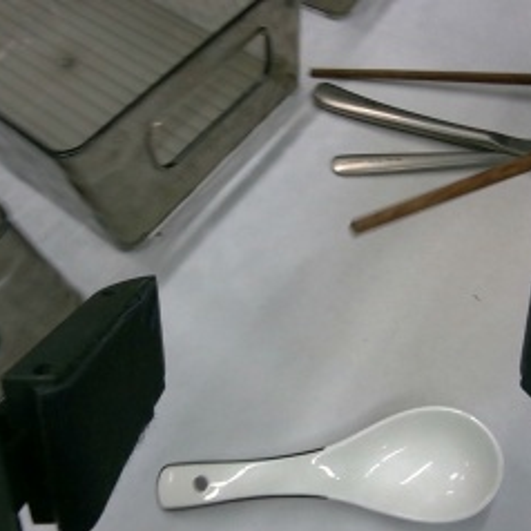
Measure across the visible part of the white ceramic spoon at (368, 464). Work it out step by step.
Real span ≈ 13.1 cm
Edges: (170, 464), (503, 464)
Apparent span = 503 − 170 = 333 px
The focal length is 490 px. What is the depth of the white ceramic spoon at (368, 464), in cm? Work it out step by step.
Distance from the camera = focal length × real span / apparent span = 490 × 13.1 / 333 = 19.3 cm
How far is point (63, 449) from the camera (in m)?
0.065
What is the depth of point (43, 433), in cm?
6.4
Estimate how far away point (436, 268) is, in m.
0.242
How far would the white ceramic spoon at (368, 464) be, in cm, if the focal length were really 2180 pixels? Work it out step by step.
Distance from the camera = focal length × real span / apparent span = 2180 × 13.1 / 333 = 85.8 cm
